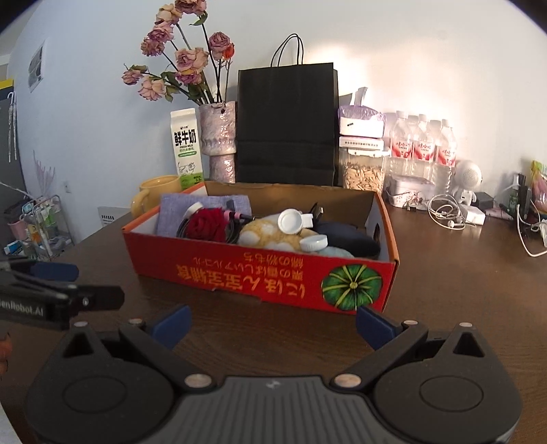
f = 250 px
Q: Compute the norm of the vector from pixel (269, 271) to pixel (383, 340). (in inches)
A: 6.4 inches
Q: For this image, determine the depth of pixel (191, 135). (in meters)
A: 0.604 meters
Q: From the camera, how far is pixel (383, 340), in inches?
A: 3.8 inches
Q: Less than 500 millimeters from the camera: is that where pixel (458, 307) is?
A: yep
